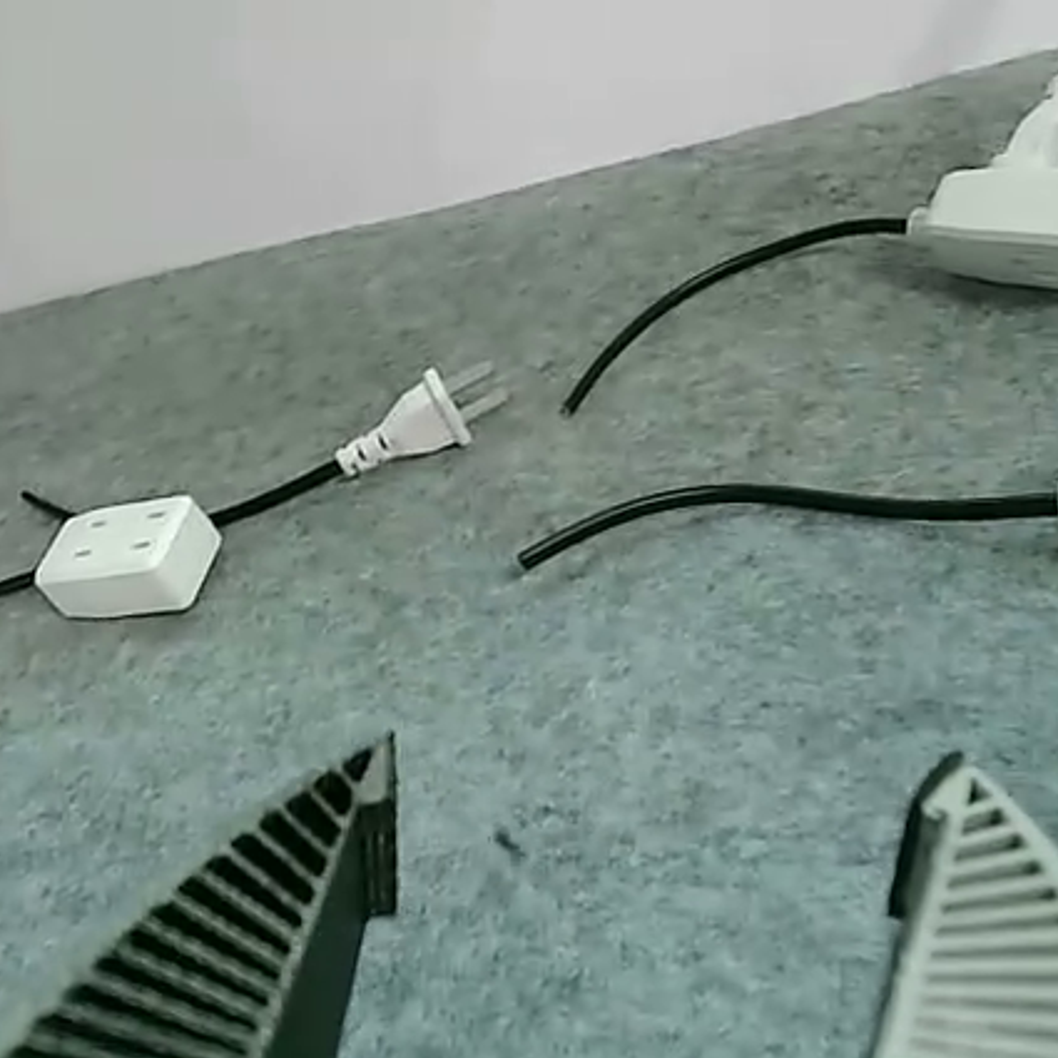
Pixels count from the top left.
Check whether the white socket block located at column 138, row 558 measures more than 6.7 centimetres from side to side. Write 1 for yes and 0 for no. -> 0
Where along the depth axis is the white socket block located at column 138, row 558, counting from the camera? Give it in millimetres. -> Close to 291 millimetres.
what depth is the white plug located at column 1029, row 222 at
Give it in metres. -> About 0.285 metres from the camera.
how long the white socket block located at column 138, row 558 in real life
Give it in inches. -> About 1.9 inches.
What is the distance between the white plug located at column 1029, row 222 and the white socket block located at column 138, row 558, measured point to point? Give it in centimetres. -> My estimate is 24.1 centimetres.
